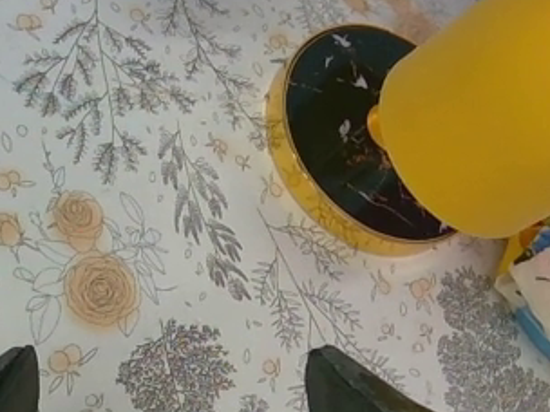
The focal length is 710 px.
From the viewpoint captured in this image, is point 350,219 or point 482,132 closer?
point 482,132

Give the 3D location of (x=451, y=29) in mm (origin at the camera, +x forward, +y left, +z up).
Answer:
(264, -61, 61)

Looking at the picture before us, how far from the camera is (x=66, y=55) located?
0.396m

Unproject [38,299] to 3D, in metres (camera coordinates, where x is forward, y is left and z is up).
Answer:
(0.335, 0.116, -0.046)

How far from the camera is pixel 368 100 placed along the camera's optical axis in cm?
46.2

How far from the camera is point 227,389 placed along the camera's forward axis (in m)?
0.363

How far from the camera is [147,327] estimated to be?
356 millimetres

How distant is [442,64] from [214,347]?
7.42 inches

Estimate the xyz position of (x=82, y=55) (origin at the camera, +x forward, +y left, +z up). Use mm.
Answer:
(401, 110, 86)

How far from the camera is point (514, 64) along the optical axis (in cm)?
23.5

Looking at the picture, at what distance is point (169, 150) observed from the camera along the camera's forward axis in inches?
15.88

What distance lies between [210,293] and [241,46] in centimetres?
16.7

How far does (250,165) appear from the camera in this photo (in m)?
0.426

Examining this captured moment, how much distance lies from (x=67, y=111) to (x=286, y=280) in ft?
0.508

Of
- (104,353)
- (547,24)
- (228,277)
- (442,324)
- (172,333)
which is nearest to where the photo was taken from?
(547,24)

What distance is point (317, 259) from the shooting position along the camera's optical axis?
1.386 ft

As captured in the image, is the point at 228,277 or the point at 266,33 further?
the point at 266,33

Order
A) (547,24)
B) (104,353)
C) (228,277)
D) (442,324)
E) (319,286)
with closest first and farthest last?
(547,24)
(104,353)
(228,277)
(319,286)
(442,324)

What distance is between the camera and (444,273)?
0.463 meters

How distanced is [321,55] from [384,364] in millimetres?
193

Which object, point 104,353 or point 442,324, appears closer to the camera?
point 104,353

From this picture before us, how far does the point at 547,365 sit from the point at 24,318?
0.333m

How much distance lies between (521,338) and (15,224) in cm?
32.5
